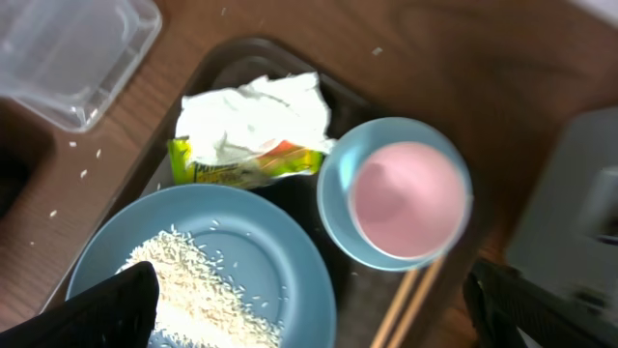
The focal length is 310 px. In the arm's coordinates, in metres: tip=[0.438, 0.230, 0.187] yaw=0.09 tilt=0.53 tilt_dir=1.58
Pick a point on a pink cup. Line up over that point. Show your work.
Pink cup: at (408, 196)
Where the gripper would land: (298, 237)
Offset right in the image ≈ 0.076 m
Offset up in the image ≈ 0.031 m
Image right, in the arm's axes = (cos(yaw), sin(yaw)) = (cos(0.09), sin(0.09)) = (0.996, 0.090)
Image up, in the arm's axes = (-sin(yaw), cos(yaw)) = (-0.090, 0.996)
Move = offset right · image right + offset up · image up = 0.076 · (0.996, 0.090) + 0.031 · (-0.090, 0.996) = (0.073, 0.038) m
New position = tip + move = (0.438, 0.230) + (0.073, 0.038) = (0.511, 0.268) m
Distance to move = √(0.073² + 0.038²) = 0.082 m
Lined up already (within 0.02 m)? 0.082 ≥ 0.02, so no
